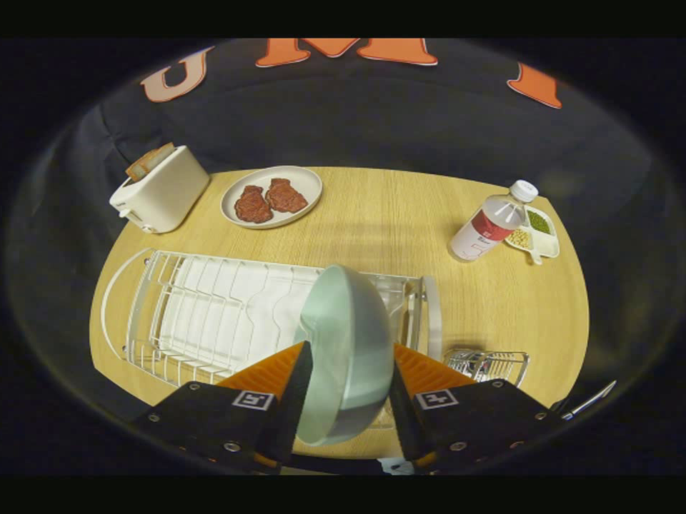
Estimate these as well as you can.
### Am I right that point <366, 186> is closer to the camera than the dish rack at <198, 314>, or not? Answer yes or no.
No.

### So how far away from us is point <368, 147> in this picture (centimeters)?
49.6cm.

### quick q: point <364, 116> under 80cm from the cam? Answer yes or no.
Yes.

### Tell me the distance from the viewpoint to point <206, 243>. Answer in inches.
15.8in.

